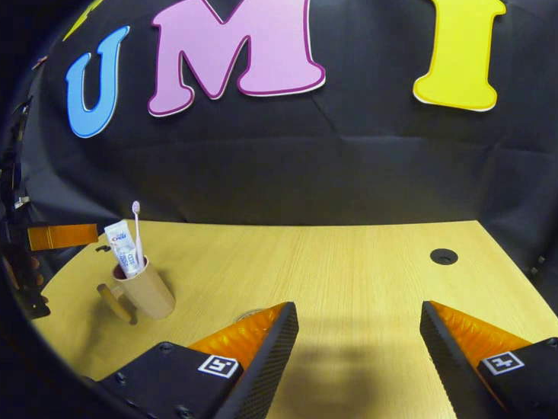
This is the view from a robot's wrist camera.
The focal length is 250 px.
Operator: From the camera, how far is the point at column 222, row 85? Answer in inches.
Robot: 15.4 inches
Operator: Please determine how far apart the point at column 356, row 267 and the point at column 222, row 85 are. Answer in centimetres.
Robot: 44.2 centimetres
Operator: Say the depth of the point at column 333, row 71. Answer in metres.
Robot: 0.344 metres
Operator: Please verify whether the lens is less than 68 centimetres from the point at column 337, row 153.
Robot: yes
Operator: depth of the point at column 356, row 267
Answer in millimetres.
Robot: 405 millimetres
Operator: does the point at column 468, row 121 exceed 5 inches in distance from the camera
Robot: yes
